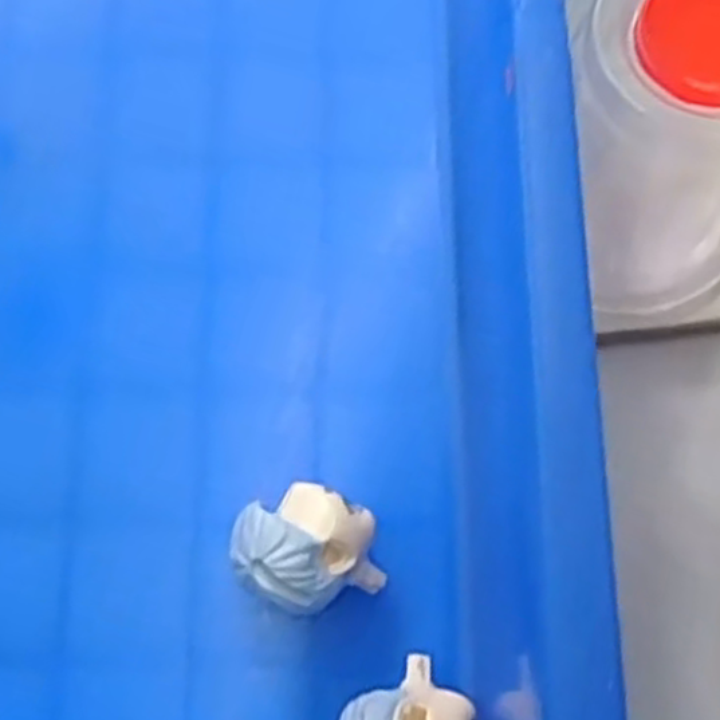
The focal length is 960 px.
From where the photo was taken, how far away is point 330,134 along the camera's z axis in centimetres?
22.6

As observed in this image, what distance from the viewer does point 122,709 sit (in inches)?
7.62

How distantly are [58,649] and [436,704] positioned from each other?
7.7 cm

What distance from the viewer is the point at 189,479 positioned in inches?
8.11

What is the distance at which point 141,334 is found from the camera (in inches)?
8.39

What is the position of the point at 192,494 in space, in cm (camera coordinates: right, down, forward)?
(-3.6, 2.8, 20.5)

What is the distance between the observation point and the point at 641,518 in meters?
0.208

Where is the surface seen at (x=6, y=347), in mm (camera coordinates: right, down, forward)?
(-79, -3, 210)

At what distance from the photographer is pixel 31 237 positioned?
21.5 cm

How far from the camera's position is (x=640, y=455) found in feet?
0.697

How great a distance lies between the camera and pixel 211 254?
0.218 m

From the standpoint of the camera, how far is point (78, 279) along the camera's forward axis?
0.703 feet

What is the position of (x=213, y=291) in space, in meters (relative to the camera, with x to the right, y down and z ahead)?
(-0.034, -0.016, 0.217)
